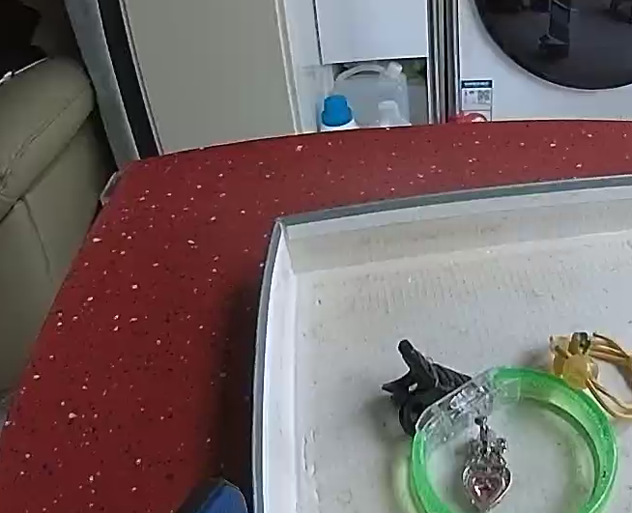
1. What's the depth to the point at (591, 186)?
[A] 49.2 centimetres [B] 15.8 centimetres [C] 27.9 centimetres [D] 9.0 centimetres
C
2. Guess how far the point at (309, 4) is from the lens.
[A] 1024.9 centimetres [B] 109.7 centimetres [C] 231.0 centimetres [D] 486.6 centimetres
B
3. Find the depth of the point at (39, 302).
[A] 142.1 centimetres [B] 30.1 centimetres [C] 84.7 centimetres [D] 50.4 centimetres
C
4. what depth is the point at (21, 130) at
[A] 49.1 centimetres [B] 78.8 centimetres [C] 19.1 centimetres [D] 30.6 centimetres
B
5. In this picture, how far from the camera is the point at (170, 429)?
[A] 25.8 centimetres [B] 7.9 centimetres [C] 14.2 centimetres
A
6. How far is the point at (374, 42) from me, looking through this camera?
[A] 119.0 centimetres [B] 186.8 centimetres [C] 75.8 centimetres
A
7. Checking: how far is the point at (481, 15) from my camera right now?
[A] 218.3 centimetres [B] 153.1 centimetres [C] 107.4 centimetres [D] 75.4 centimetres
C
